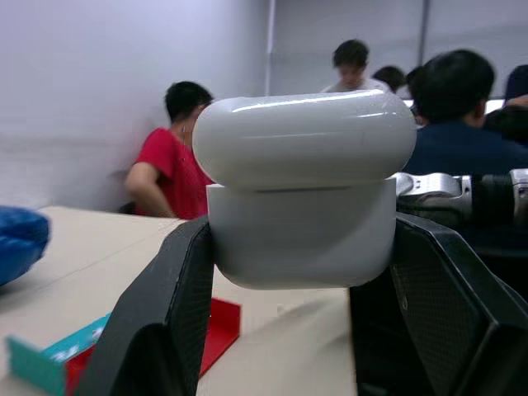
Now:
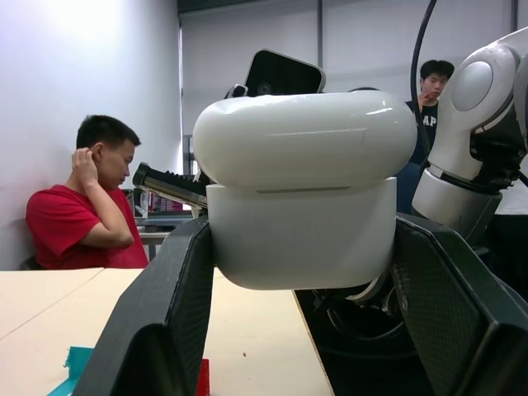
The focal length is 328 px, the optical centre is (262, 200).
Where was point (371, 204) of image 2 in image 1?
moved
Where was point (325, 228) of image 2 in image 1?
moved
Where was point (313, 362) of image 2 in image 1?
[345, 323]
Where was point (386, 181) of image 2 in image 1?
on the gripper
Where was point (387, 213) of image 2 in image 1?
on the gripper
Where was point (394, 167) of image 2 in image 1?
on the gripper
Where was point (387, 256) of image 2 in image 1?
on the gripper
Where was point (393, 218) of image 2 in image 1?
on the gripper
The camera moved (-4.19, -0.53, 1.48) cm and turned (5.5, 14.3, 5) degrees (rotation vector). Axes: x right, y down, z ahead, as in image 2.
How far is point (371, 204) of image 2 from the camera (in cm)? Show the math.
Same point in image 1: it moved, so can't triangulate
Estimated depth ≈ 8.3 cm
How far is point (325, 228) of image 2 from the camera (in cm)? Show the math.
Same point in image 1: it moved, so can't triangulate
Estimated depth ≈ 8.6 cm
